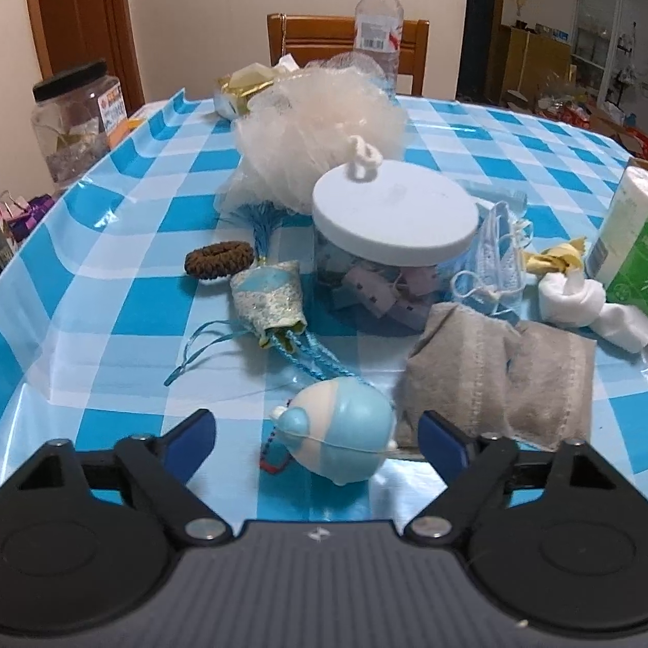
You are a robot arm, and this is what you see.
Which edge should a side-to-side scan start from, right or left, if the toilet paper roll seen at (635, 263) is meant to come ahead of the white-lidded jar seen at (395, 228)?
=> right
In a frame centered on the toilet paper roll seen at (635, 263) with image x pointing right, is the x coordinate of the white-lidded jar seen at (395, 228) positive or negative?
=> negative
